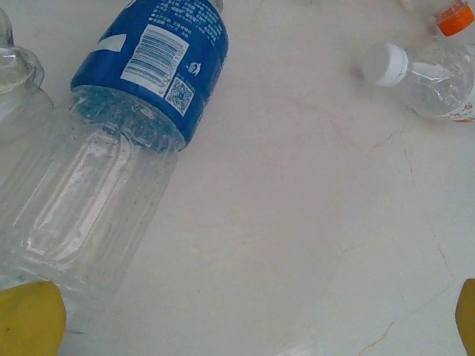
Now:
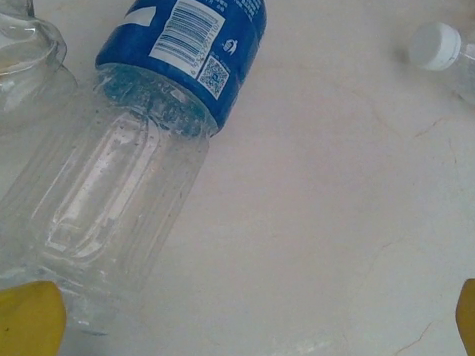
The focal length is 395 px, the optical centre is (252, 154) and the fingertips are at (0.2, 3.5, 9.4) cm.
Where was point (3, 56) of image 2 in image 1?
out of view
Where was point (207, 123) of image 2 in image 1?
[175, 138]
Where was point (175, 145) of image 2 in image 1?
[145, 157]
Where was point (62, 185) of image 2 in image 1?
[41, 196]
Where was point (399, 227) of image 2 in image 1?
[361, 232]
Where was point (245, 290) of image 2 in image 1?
[216, 294]
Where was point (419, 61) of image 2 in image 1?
[372, 78]
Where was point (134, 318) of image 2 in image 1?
[110, 319]
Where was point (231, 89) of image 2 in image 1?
[196, 107]
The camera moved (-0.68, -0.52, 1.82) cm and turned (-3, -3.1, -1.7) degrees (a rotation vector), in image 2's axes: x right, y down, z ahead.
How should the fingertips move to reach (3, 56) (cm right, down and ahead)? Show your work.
Match in image 1: out of view, so can't triangulate
Depth ≈ 13.8 cm
Right of the camera = (x − centre x) × depth ÷ focal length = (3 − 252) × 13.8 ÷ 395 = -8.7 cm
Down from the camera = (y − centre y) × depth ÷ focal length = (56 − 154) × 13.8 ÷ 395 = -3.4 cm
Offset = (right, down, depth) − fingertips = (-8.7, -3.4, 13.8) − (0.2, 3.5, 9.4) = (-8.9, -6.9, 4.4) cm
Is that point where the fingertips would close? no
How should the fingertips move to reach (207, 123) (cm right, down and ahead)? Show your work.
Match in image 1: (175, 138)
Lens distortion: small
Without the rotation = (175, 138) rotated by (3, 3.1, 1.7) degrees = (198, 116)
Shift in x = 198 − 207 = -9 px, too small to triangulate
Depth ≈ 17.3 cm
Right of the camera = (x − centre x) × depth ÷ focal length = (207 − 252) × 17.3 ÷ 395 = -2.0 cm
Down from the camera = (y − centre y) × depth ÷ focal length = (123 − 154) × 17.3 ÷ 395 = -1.4 cm
Offset = (right, down, depth) − fingertips = (-2.0, -1.4, 17.3) − (0.2, 3.5, 9.4) = (-2.2, -4.9, 7.9) cm
Is that point where the fingertips would close? no
